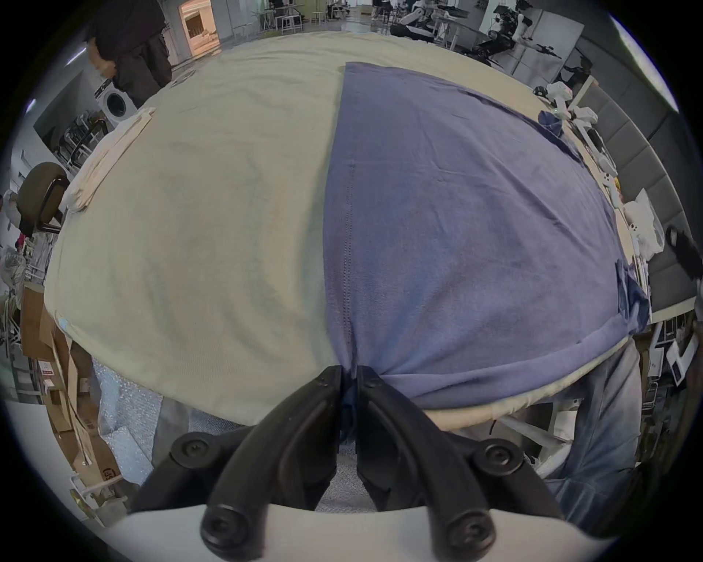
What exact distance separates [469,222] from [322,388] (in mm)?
167

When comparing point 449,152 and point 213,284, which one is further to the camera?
point 449,152

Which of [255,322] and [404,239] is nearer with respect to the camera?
[255,322]

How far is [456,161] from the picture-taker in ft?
0.556

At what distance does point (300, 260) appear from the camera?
13.7 cm

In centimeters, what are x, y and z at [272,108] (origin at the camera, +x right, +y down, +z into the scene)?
(-9.7, -21.0, 18.1)

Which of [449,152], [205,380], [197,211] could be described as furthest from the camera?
[449,152]

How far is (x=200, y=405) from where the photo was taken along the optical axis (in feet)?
0.338

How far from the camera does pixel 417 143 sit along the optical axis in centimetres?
17.0

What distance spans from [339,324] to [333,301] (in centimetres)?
1.5

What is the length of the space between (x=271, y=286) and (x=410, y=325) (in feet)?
0.311

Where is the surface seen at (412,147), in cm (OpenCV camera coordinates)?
(5.8, -12.9, 16.8)

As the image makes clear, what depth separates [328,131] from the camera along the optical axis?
169 mm

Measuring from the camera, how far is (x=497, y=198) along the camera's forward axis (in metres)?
0.162

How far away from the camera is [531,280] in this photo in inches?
6.00

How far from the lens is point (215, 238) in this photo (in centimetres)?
13.4

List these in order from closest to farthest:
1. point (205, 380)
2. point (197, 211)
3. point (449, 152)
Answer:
1. point (205, 380)
2. point (197, 211)
3. point (449, 152)

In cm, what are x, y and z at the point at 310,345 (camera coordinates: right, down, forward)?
(-2.6, 4.0, 12.4)

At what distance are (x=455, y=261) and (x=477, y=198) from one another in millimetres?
77

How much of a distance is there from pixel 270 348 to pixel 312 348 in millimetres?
27

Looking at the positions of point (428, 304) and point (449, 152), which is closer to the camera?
point (428, 304)

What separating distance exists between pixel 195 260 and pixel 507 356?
25.7 centimetres

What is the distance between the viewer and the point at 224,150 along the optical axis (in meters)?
0.159
